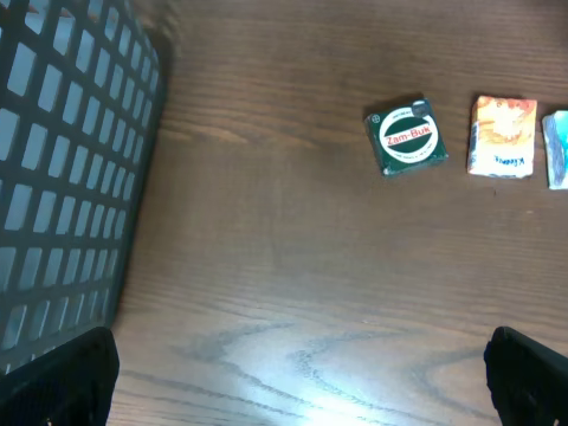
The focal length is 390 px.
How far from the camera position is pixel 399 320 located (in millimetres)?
371

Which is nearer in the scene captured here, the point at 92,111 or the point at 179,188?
the point at 92,111

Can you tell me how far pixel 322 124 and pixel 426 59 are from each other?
131 millimetres

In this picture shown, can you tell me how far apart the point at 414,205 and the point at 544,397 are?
330mm

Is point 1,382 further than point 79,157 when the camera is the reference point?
No

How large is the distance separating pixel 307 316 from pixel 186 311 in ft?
0.403

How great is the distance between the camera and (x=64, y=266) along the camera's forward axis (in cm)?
27.6

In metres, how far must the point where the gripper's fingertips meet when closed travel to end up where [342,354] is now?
0.302

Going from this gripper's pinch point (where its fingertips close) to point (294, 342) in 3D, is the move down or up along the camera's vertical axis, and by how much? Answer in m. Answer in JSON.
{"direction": "down", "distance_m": 0.094}

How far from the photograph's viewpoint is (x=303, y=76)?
413 mm

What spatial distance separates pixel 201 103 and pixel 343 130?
0.156 m

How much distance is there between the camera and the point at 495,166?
1.165 feet

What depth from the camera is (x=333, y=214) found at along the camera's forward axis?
391mm

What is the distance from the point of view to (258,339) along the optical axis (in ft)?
1.256

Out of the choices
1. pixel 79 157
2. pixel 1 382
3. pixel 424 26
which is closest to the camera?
pixel 1 382

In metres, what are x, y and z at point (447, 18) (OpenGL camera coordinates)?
(0.177, 0.210, -0.405)

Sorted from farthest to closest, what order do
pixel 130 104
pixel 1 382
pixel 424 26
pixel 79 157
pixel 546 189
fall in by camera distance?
pixel 424 26, pixel 546 189, pixel 130 104, pixel 79 157, pixel 1 382

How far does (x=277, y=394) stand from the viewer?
37.4 centimetres

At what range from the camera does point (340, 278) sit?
38.2 centimetres

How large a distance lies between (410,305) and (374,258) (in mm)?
57

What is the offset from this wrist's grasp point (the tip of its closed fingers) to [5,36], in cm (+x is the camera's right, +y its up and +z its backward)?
(-13.6, 11.9, -9.2)

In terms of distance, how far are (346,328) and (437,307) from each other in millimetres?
91

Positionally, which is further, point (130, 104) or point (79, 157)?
point (130, 104)

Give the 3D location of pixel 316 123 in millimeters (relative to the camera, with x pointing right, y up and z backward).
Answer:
(35, 94, -404)

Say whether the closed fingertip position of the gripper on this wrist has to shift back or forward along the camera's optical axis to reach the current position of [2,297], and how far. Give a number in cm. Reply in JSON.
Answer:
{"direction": "forward", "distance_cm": 12.3}

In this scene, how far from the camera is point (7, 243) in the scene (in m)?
0.214

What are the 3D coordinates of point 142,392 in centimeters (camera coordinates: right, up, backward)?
(-14.2, -18.0, -38.8)
